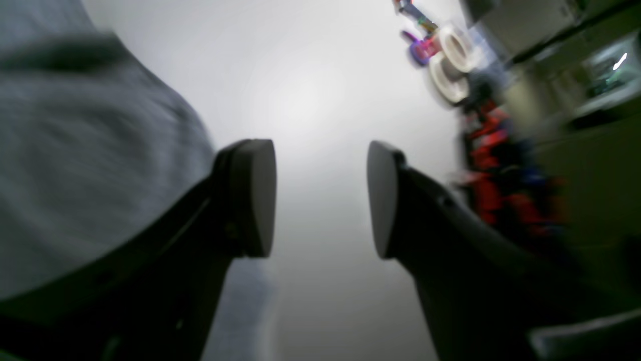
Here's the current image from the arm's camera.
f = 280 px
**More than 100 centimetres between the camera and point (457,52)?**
No

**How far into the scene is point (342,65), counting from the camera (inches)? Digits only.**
16.3

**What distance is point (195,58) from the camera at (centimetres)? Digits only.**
26.5

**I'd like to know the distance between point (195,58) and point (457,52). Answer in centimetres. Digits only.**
60.0

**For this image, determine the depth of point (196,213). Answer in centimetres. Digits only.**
7.5

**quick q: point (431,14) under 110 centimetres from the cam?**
Yes

